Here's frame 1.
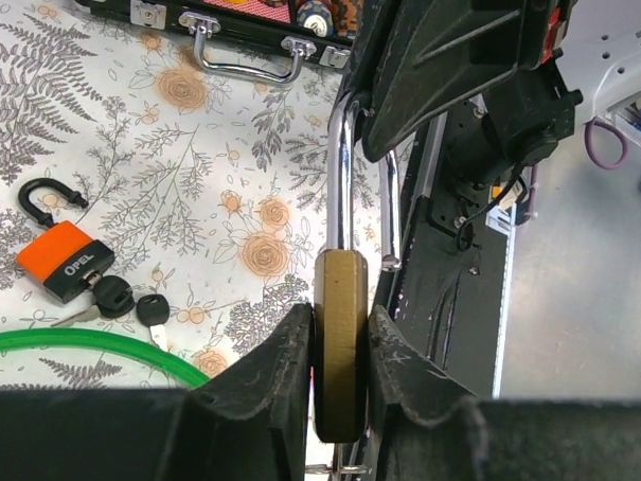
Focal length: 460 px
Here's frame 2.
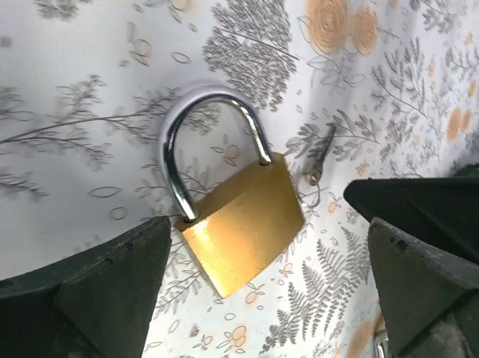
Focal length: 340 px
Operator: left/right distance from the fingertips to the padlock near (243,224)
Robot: 1.2 cm to the left
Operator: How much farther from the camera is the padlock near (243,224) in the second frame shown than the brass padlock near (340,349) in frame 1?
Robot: 5.0 cm
